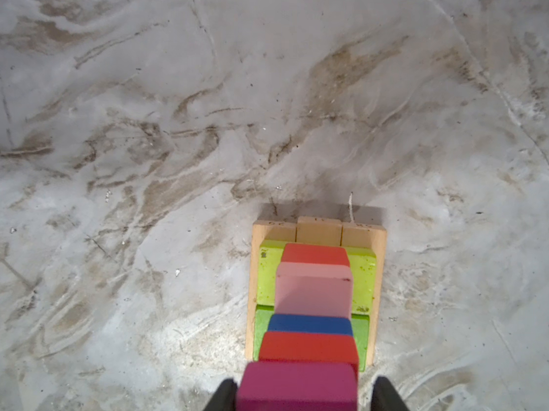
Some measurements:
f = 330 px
Q1. How far is the magenta cube at (x=296, y=405) from my fingertips?
A. 0.6 inches B. 1.0 inches C. 1.6 inches
A1. A

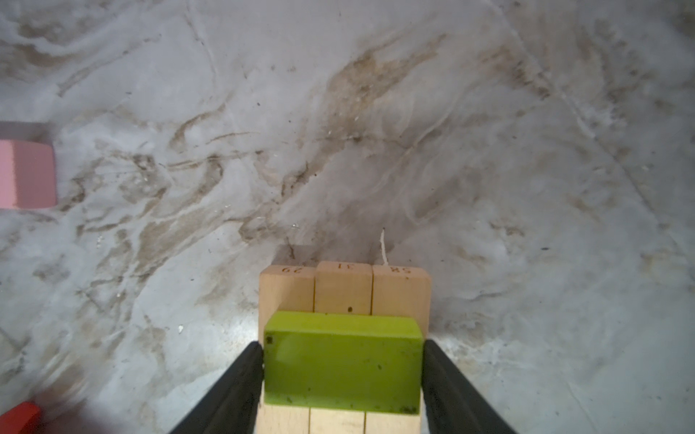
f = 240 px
Q2. How far is the tan blocks at (x=344, y=289) from my fingertips?
A. 4.1 inches B. 1.9 inches C. 8.7 inches D. 0.9 inches
A2. D

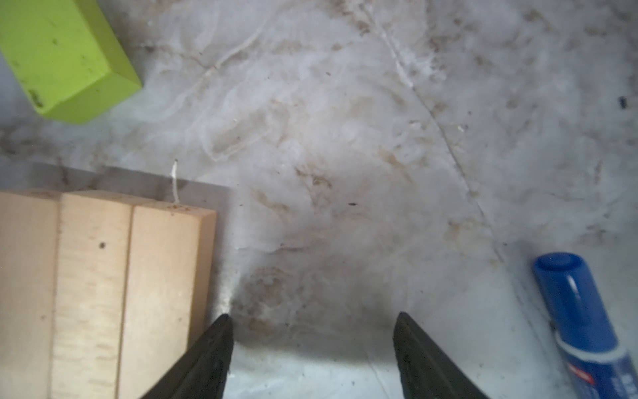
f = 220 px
Q3. How far is the marker pen at (x=580, y=311) from my fingertips?
A. 1.8 inches B. 4.0 inches C. 6.0 inches D. 2.7 inches
A3. B

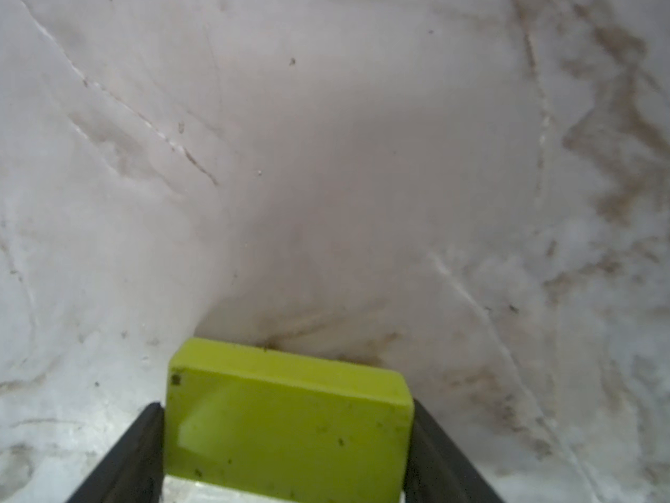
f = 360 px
Q4. How far is the lime-green block at (x=286, y=430) from my fingertips?
A4. 0.4 inches.

